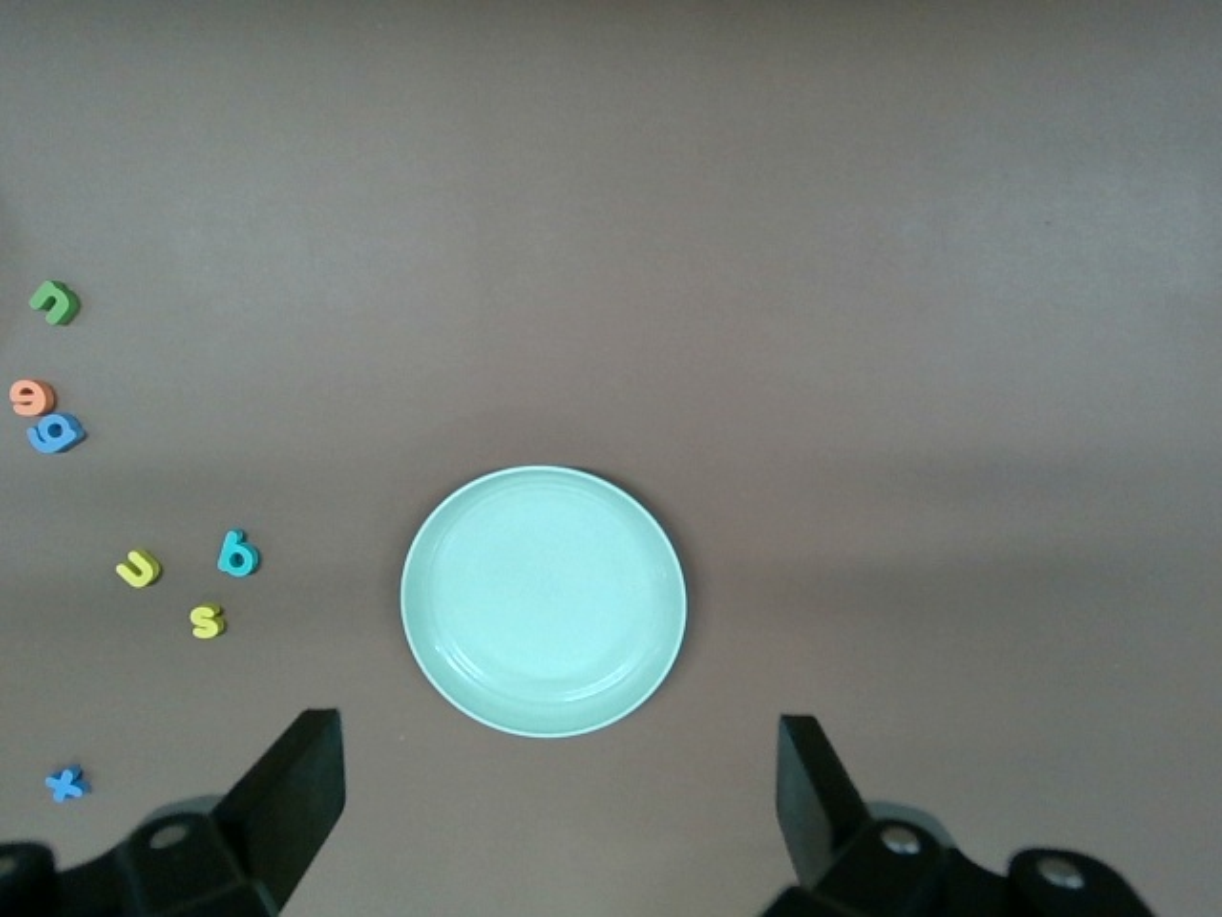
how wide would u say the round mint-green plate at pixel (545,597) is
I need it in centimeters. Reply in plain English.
In reality, the round mint-green plate at pixel (545,597) is 19.6 centimeters wide.
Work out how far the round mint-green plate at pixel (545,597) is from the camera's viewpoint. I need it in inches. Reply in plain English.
The round mint-green plate at pixel (545,597) is at a depth of 20.8 inches.
